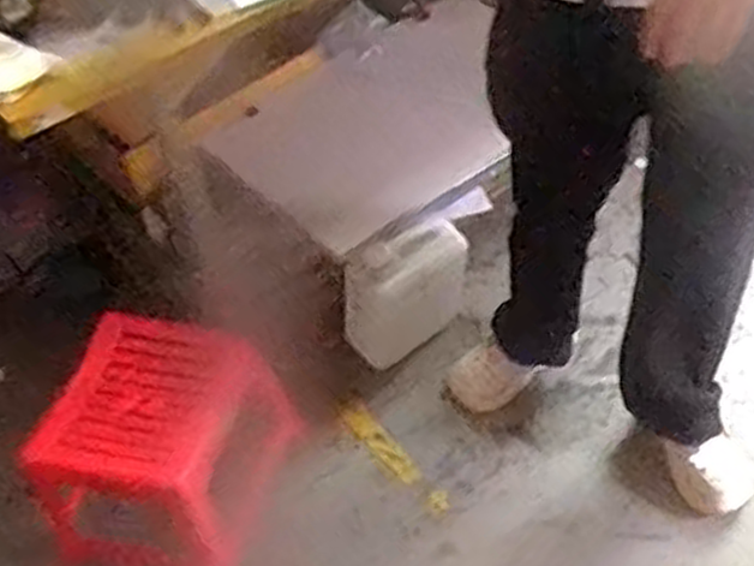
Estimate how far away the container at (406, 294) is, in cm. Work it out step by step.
Endpoints: (448, 220), (370, 368)
Physical span ≈ 28.7 cm
Span in the image = √((448 - 370)² + (368 - 220)²) = 167 px
Focal length ≈ 940 px
Depth = focal length · physical span / span in the image = 940 · 28.7 / 167 = 161.5 cm
